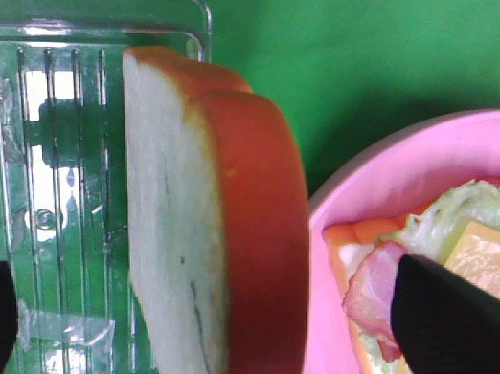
Q: Quick check: if the gripper pushes 200 mm straight ahead, do the fingertips stop short of the cheese slice located at (481, 255)?
A: No.
Q: in terms of distance from the camera, is the bread located at (217, 198) farther or closer than the cheese slice located at (481, 255)?
A: Closer.
Q: In the camera frame, which vertical direction should the end effector take to reach the bread located at (217, 198): down or up?
A: Up.
